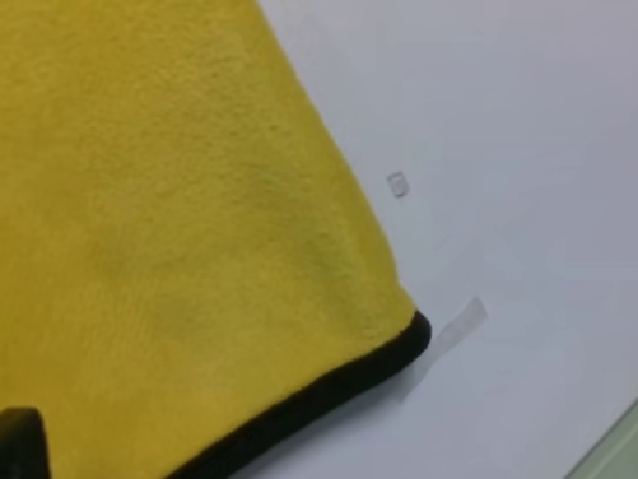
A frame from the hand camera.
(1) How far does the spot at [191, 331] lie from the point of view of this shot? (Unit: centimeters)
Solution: Around 19.7 centimeters
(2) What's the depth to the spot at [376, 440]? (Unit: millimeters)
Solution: Around 235 millimeters
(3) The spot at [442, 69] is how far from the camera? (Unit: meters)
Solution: Around 0.236 meters
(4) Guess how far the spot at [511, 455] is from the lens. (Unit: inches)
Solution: Around 9.8 inches
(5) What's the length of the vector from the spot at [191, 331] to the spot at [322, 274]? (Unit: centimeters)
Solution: Around 3.7 centimeters
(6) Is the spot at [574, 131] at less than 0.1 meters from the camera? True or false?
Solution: False
